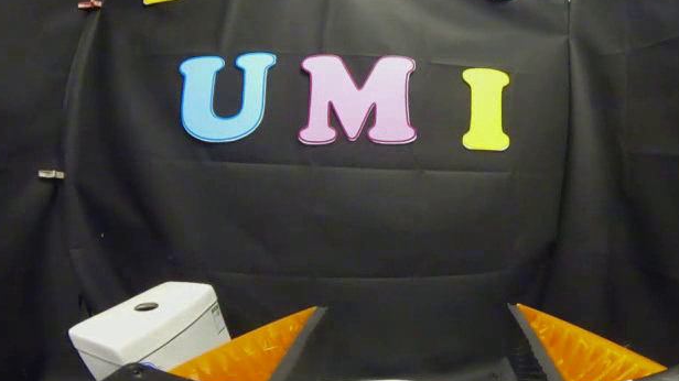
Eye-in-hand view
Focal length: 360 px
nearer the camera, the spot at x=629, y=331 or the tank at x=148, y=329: The tank at x=148, y=329.
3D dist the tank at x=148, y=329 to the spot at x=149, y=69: 97 centimeters.
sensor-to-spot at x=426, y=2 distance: 116 centimeters.
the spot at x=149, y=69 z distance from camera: 105 centimeters.
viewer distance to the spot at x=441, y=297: 110 centimeters.
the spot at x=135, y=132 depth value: 101 centimeters.
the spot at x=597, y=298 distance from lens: 92 centimeters.
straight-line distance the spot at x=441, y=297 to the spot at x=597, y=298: 54 centimeters.
